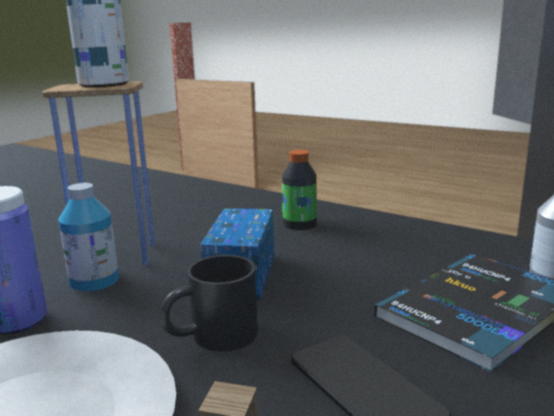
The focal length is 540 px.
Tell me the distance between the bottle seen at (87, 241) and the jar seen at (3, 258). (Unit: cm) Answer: 11.8cm.
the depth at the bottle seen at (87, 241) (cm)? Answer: 65.7cm.
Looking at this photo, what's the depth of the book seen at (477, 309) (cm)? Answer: 58.6cm.
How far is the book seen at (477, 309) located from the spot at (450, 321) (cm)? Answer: 4.1cm.
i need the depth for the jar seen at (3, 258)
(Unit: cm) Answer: 55.2cm.
